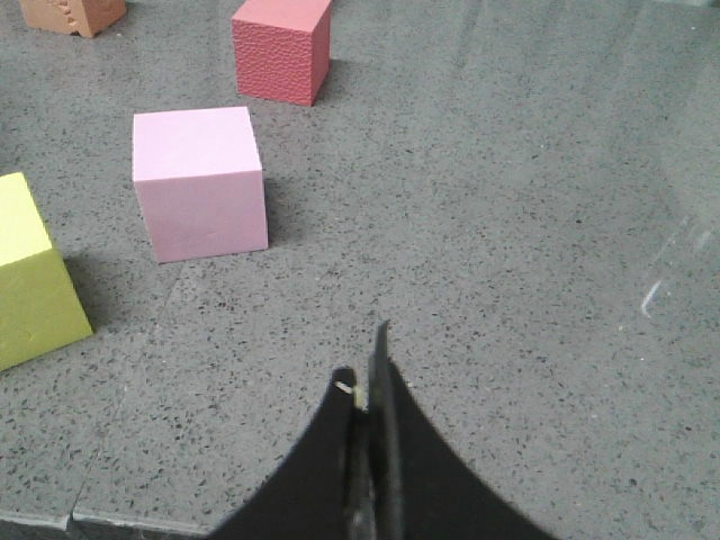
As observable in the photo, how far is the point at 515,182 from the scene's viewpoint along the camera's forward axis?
391 mm

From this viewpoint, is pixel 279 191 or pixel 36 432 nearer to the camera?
pixel 36 432

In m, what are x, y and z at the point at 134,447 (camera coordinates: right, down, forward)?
(-0.096, 0.082, 0.241)

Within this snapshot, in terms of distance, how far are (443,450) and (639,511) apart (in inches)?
8.12

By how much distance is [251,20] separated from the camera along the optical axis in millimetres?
400

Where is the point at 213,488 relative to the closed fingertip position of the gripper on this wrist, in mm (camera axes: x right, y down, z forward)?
(-62, 64, 114)

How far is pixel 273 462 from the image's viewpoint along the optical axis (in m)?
0.240

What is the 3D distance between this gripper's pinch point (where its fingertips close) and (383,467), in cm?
3.3

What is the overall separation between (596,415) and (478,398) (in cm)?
5.7

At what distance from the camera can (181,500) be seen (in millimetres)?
227

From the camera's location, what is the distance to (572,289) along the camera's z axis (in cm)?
32.4

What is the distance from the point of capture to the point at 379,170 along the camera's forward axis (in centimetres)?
38.9

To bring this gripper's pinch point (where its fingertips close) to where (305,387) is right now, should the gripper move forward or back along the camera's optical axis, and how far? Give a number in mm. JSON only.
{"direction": "forward", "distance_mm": 150}

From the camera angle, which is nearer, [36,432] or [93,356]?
[36,432]

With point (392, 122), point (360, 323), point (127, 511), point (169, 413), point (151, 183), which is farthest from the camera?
point (392, 122)

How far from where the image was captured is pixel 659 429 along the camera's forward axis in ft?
0.872

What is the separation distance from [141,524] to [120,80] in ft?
1.141

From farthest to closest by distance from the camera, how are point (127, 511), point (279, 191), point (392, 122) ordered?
point (392, 122)
point (279, 191)
point (127, 511)

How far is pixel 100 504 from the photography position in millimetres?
224

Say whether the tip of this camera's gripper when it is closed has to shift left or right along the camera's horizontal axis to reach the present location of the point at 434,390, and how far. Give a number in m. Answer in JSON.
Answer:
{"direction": "right", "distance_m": 0.035}

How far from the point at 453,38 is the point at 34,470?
49.1 centimetres

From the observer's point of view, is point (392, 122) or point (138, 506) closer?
point (138, 506)

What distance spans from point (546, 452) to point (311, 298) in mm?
139

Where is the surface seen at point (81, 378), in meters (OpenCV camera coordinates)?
(-0.129, 0.057, 0.261)

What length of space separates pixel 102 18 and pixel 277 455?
1.416 feet

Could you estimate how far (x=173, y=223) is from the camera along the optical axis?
0.966 ft

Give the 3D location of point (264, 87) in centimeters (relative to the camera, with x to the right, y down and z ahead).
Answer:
(-7.1, -13.2, 43.3)
